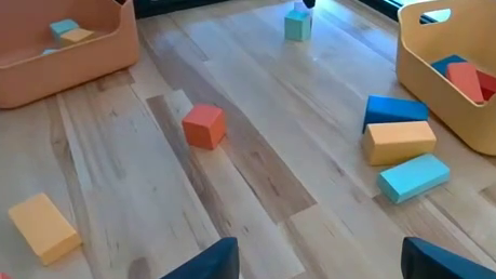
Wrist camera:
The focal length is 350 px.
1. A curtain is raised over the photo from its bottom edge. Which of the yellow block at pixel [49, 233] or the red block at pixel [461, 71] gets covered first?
The yellow block
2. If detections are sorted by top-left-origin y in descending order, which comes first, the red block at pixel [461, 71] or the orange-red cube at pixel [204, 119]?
The orange-red cube
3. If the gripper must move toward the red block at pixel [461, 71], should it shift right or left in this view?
Right
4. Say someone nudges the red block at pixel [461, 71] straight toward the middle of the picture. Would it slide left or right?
Left
